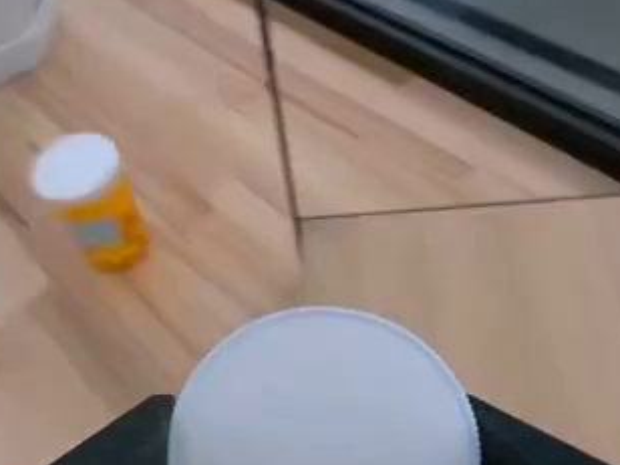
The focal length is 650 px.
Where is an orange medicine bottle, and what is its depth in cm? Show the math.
Position in the image: (81, 180)
Edge pixels: (63, 138), (115, 271)
Span in pixels = √((115 - 63)² + (271 - 138)²) = 143 px
Real span ≈ 7.5 cm
Depth = focal length × real span / span in pixels = 650 × 7.5 / 143 = 34.1 cm
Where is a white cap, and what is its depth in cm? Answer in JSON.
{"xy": [327, 445], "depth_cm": 9.2}
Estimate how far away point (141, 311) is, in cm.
35.1
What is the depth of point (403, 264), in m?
0.28
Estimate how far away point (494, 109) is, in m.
0.38
